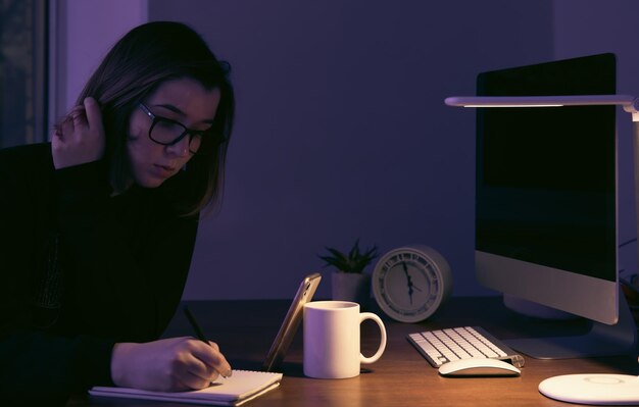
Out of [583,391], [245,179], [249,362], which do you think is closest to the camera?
[583,391]

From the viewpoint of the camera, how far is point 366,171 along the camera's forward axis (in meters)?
2.32

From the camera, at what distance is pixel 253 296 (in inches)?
91.5

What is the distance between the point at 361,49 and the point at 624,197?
2.85ft

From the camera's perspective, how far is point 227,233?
2.31 m

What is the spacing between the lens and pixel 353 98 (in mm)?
2307

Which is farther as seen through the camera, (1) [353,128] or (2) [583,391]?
(1) [353,128]

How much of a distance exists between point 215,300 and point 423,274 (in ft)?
2.15

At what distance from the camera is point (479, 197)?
74.4 inches

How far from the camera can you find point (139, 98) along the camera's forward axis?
1532 mm

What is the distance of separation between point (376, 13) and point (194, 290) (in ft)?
3.12

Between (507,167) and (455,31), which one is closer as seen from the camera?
(507,167)

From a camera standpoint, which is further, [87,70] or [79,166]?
[87,70]

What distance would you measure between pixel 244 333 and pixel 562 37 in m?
1.32

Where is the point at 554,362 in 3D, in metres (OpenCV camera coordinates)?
(0.41, 0.28, 1.41)

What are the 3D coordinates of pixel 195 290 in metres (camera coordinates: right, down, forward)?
(-0.36, 0.25, 2.32)

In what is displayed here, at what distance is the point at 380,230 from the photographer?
233 cm

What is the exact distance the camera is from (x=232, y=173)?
2.30 metres

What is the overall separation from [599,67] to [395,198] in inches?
38.3

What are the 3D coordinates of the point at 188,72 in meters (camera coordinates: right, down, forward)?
(-0.25, -0.25, 1.55)

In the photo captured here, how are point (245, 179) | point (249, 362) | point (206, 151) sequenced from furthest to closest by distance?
point (245, 179), point (206, 151), point (249, 362)

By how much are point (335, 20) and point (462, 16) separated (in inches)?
14.6

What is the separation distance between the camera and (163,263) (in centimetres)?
174
